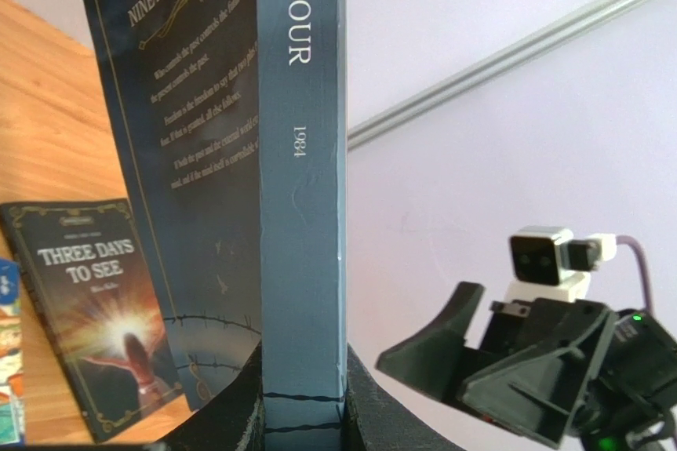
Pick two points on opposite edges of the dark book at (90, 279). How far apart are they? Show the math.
Physical span ~ 20.6 cm
Edges: (59, 202), (146, 415)
Span in pixels = sqrt((146 - 59)**2 + (415 - 202)**2) = 230 px
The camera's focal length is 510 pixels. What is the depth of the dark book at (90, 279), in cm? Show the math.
Distance = focal length * physical span / span in pixels = 510 * 20.6 / 230 = 45.7 cm
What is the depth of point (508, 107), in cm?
88.6
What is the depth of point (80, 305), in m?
0.44
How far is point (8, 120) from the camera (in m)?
0.45
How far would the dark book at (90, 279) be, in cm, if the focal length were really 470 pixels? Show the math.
Distance = focal length * physical span / span in pixels = 470 * 20.6 / 230 = 42.1 cm
